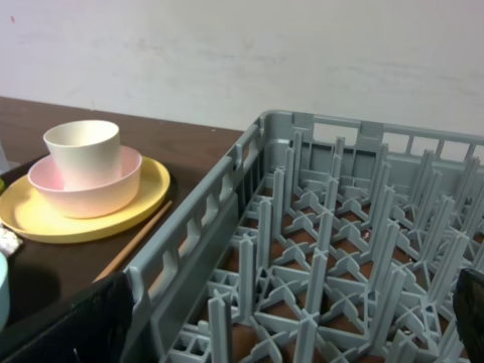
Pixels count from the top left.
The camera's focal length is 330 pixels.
In a right-to-left scan of the image, is the plate at <30, 217> met before or after the midpoint? -> After.
If the plate at <30, 217> were shoved to the left across the picture, would it head toward the edge or the middle? -> The edge.
